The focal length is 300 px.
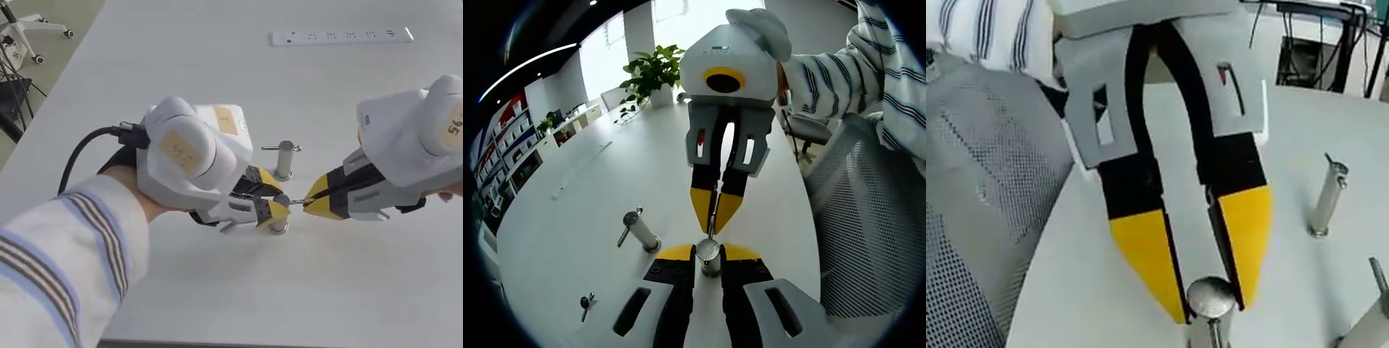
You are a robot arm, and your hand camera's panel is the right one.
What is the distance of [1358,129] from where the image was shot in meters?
0.36

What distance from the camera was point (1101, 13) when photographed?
0.352 ft

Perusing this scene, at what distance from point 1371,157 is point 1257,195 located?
28.8cm

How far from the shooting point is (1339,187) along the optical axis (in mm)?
177

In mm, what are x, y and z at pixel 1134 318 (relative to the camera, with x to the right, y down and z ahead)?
(-16, 87, 171)

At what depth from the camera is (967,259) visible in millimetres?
201

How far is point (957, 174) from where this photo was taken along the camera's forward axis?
218 mm

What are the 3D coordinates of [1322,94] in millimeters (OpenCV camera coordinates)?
(273, -151, 458)

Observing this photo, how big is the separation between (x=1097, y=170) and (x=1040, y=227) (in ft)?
0.61

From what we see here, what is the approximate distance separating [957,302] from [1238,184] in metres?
0.21

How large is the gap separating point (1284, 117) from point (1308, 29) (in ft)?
5.14

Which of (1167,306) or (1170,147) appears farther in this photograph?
(1170,147)

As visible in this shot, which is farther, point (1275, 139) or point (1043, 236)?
point (1275, 139)

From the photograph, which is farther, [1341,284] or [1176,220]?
[1176,220]

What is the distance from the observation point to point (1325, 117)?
38.0 centimetres

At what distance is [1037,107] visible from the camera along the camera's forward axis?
12.41 inches

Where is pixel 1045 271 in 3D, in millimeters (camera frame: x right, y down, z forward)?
(-87, 68, 209)

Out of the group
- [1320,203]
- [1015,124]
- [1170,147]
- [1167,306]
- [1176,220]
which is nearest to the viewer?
[1167,306]

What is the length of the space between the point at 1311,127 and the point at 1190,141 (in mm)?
162

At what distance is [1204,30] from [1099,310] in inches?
6.64

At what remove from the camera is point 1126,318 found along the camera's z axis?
0.562 ft

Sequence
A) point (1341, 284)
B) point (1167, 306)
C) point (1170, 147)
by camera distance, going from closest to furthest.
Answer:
1. point (1167, 306)
2. point (1341, 284)
3. point (1170, 147)

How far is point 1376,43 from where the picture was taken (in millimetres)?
1380
